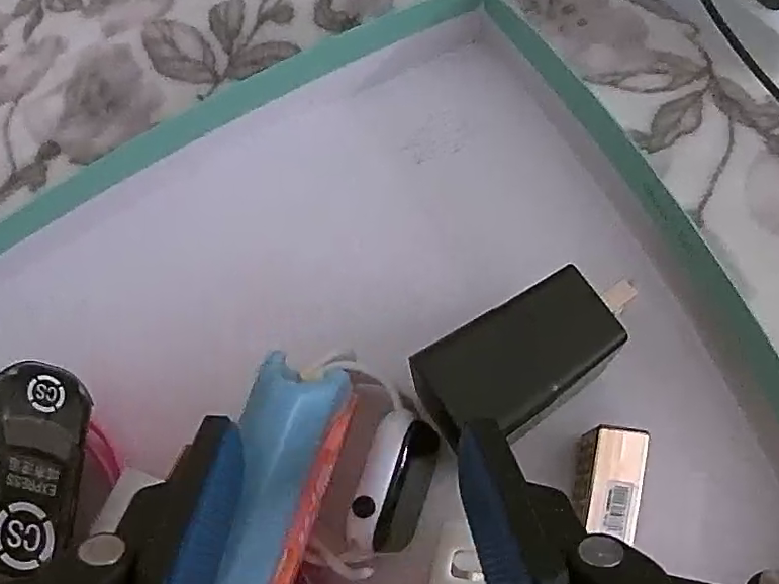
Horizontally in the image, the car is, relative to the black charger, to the left.
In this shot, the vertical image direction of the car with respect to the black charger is down.
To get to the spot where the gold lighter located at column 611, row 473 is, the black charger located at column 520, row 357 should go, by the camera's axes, 2.7 cm right, 3.2 cm down and 0.1 cm forward.
